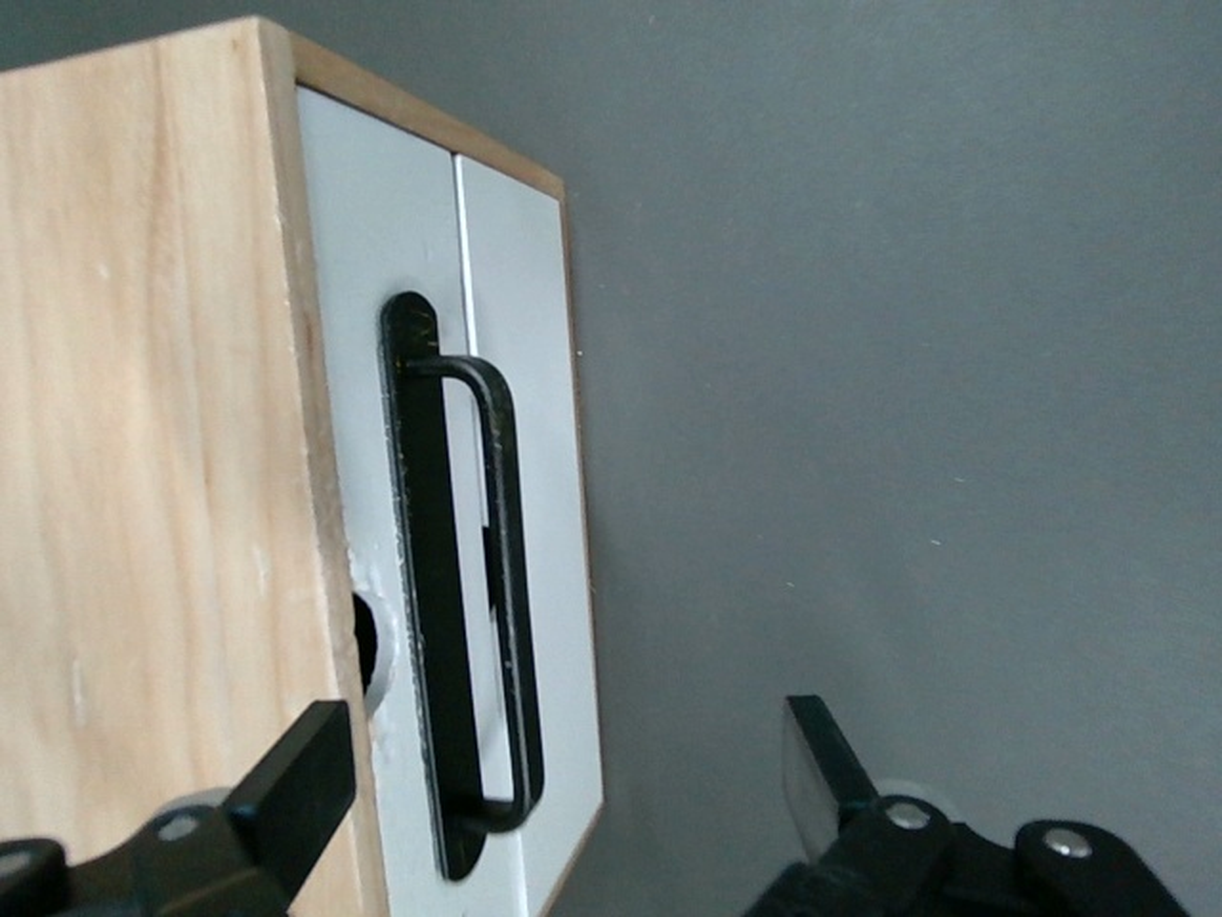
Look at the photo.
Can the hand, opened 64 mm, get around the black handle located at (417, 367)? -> Yes.
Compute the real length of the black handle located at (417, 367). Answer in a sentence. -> I'd guess 168 mm.
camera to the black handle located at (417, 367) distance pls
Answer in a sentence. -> I'd say 235 mm.
